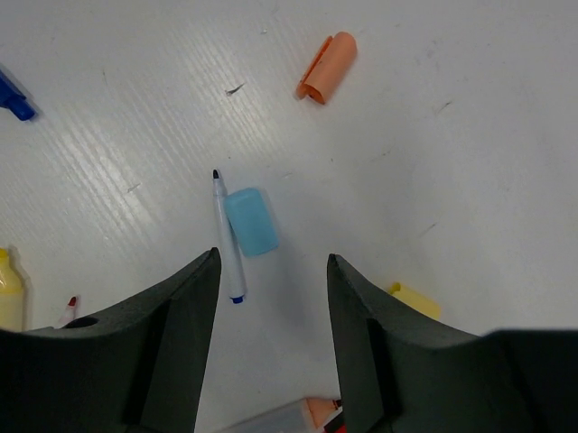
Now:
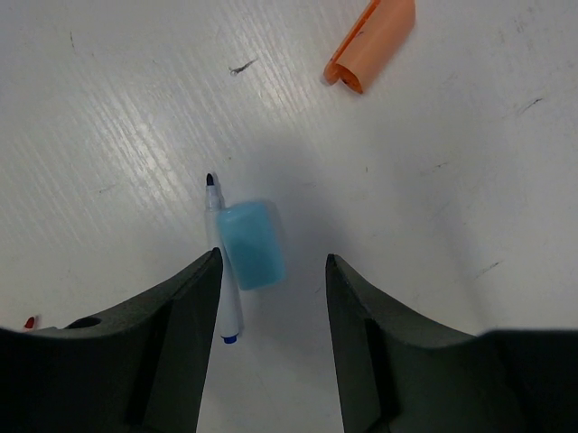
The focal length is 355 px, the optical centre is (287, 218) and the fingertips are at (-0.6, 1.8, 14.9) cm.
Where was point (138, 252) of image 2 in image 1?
[161, 235]
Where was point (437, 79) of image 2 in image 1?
[376, 92]
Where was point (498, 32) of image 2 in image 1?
[415, 58]
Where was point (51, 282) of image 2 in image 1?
[89, 267]
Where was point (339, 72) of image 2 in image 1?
[306, 90]
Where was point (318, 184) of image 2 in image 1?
[297, 173]
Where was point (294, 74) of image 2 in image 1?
[274, 93]
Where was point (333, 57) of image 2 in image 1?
[302, 79]
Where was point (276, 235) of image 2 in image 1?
[268, 215]
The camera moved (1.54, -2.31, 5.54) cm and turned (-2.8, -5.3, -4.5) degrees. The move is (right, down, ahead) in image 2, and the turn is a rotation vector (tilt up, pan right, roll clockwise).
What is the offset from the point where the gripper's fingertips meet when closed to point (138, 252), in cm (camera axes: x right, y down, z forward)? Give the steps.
Match in image 1: (161, 235)
Lens distortion: small
Corrected for the turn = (161, 235) rotated by (2.8, 5.3, 4.5) degrees = (197, 209)
Parallax in x = 197 - 138 = 59 px
Pixels from centre = 197 - 287 = -90 px
Depth = (focal length * move right - pixels from centre * move ahead) / parallax = (355 * 1.54 - (-90) * 5.54) / 59 = (546.7 - (-498.6)) / 59 = 1045.3 / 59 = 17.7 cm
Right of the camera = (x - centre x) * depth / focal length = (138 - 287) * 17.7 / 355 = -7.4 cm
Down from the camera = (y - centre y) * depth / focal length = (252 - 218) * 17.7 / 355 = 1.7 cm
Offset = (right, down, depth) - fingertips = (-7.4, 1.7, 17.7) - (-0.6, 1.8, 14.9) = (-6.8, -0.1, 2.8) cm
Would closing now pinch that exact spot? no
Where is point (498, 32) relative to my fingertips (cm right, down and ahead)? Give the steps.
Match in image 1: (415, 58)
Lens distortion: small
Corrected for the turn = (415, 58) rotated by (2.8, 5.3, 4.5) degrees = (471, 42)
Parallax in x = 471 - 498 = -27 px
Pixels from centre = 471 - 287 = 184 px
Depth = (focal length * move right - pixels from centre * move ahead) / parallax = (355 * 1.54 - 184 * 5.54) / (-27) = (546.7 - 1019.36) / (-27) = -472.66 / (-27) = 17.5 cm
Right of the camera: about 10.6 cm
Down from the camera: about -9.4 cm
Offset = (right, down, depth) - fingertips = (10.6, -9.4, 17.5) - (-0.6, 1.8, 14.9) = (11.2, -11.2, 2.6) cm
Would closing now pinch that exact spot? no
